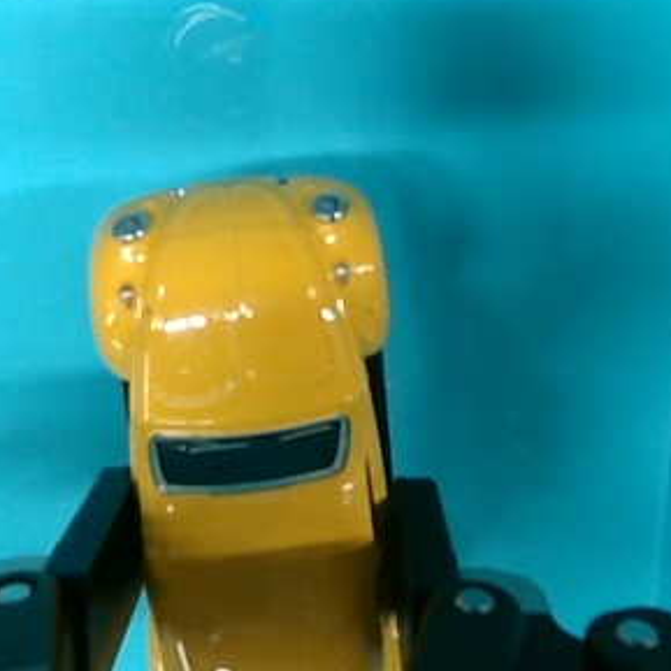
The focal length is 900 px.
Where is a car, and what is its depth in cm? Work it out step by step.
Position in the image: (247, 344)
Endpoints: (136, 485), (387, 452)
Size in the image = sqrt((387 - 136)^2 + (485 - 452)^2) = 253 px
Real size: about 3.8 cm
Distance from the camera = focal length * real size / size in the image = 900 * 3.8 / 253 = 13.5 cm
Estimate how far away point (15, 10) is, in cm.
18.3
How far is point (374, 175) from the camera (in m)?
0.195
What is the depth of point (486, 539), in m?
0.216
